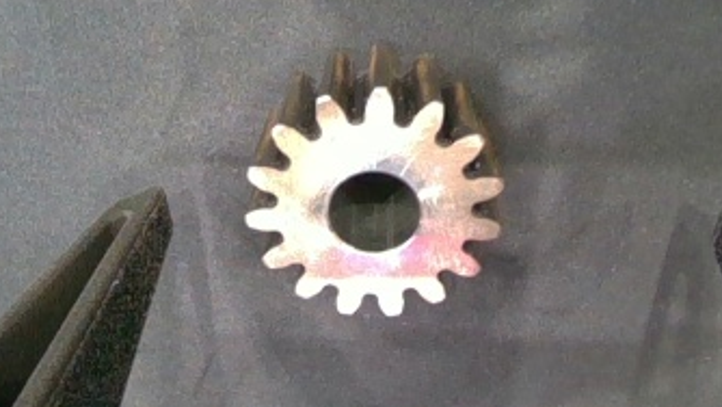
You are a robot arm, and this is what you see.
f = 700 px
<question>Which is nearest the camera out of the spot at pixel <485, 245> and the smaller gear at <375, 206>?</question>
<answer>smaller gear at <375, 206></answer>
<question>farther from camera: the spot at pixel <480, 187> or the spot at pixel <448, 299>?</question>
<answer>spot at pixel <448, 299></answer>
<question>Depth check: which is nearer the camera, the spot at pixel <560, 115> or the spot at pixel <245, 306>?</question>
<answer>spot at pixel <560, 115></answer>
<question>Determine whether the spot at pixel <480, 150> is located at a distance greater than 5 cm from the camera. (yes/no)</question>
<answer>Yes</answer>
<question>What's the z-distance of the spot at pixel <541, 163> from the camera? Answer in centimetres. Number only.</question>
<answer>13.6</answer>
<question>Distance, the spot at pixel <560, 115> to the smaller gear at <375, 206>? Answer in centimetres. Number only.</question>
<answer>4.0</answer>
